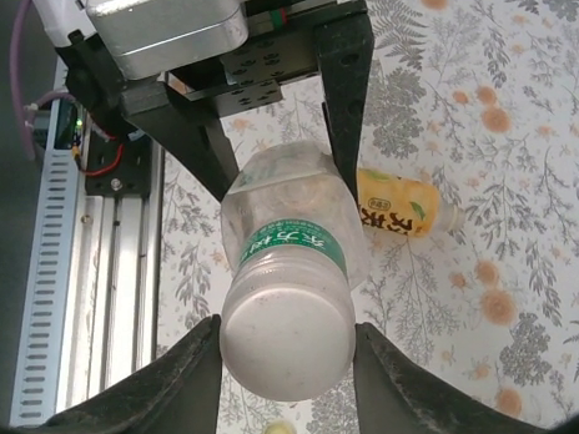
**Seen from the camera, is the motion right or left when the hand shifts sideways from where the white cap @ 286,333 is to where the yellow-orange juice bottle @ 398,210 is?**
right

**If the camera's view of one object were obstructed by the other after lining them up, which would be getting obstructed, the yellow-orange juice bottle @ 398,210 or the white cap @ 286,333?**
the yellow-orange juice bottle

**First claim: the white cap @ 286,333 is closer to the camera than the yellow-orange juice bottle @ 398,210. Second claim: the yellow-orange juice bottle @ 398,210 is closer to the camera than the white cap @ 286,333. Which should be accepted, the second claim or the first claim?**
the first claim

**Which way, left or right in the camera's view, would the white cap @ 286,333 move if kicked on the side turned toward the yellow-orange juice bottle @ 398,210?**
left

